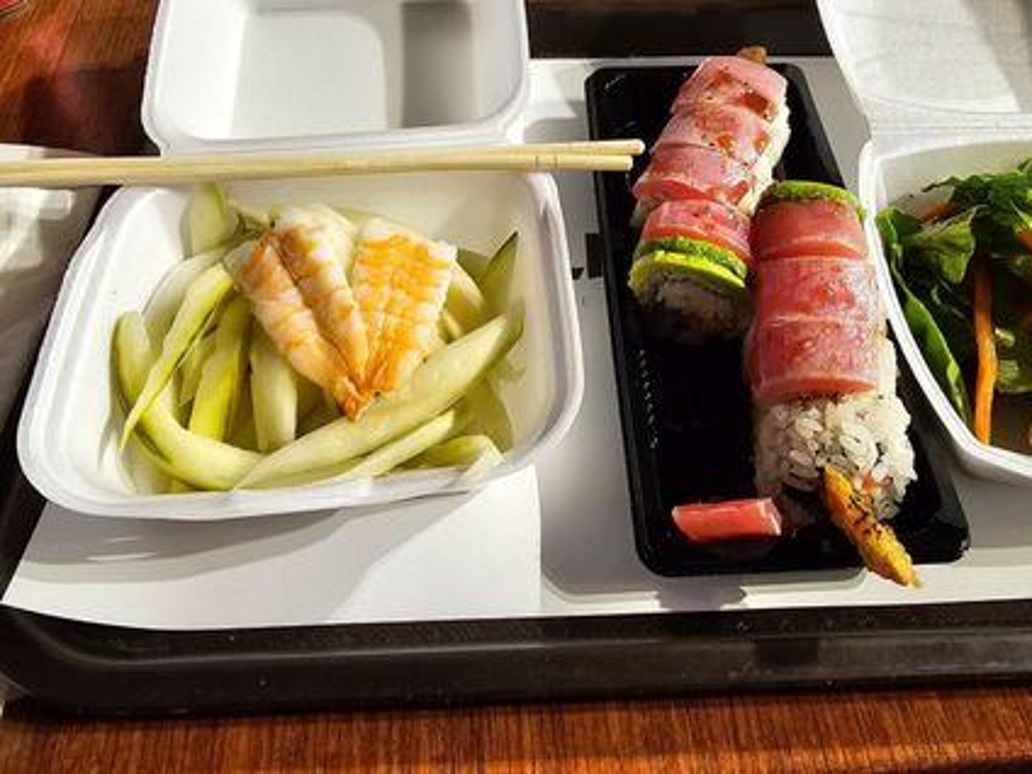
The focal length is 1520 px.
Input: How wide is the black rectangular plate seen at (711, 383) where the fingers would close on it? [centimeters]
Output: Something like 8.3 cm.
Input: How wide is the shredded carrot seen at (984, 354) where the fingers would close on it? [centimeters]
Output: Something like 0.5 cm.
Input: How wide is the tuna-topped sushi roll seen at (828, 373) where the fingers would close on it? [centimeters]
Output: Something like 4.1 cm.
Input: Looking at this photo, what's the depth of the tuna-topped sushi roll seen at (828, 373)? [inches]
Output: I'd estimate 16.3 in.
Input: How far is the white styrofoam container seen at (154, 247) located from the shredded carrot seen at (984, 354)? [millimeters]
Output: Straight line: 237 mm.
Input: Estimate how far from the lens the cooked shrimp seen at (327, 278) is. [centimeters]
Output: Roughly 40.7 cm.
